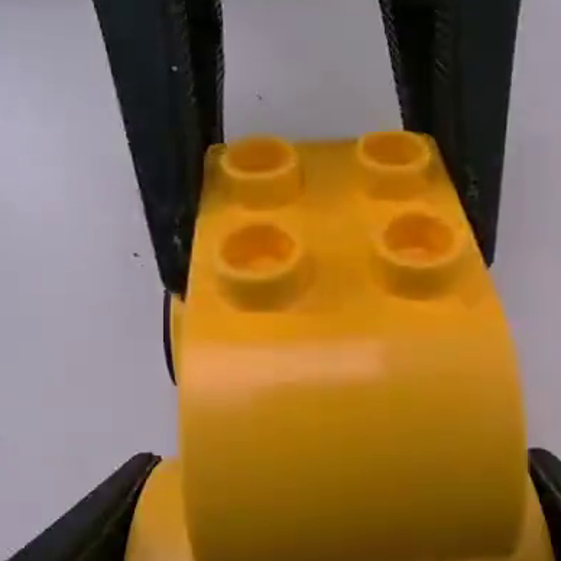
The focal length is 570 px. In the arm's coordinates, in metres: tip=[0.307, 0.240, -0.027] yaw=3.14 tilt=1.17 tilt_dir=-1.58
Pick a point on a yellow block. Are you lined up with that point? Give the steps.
Yellow block: pixel (353, 437)
Where the gripper would land if lowered vertically: (348, 484)
Offset right in the picture ~ 0.000 m
Offset up in the picture ~ -0.012 m (as if seen from straight overhead; perspective puts the point's pixel above the landing spot)
Picture right, in the arm's axes = (cos(yaw), sin(yaw)) = (cos(3.14), sin(3.14)) = (-1.000, 0.002)
Picture up, in the arm's axes = (-sin(yaw), cos(yaw)) = (-0.002, -1.000)
Move = offset right * picture right + offset up * picture up = 0.000 * (-1.000, 0.002) + (-0.012) * (-0.002, -1.000) = (0.000, 0.012) m
Target = tip + move = (0.307, 0.240) + (0.000, 0.012) = (0.307, 0.252) m
Length of the move = sqrt(0.000**2 + 0.012**2) = 0.012 m
Lined up (within 0.02 m)? 0.012 < 0.02, so yes
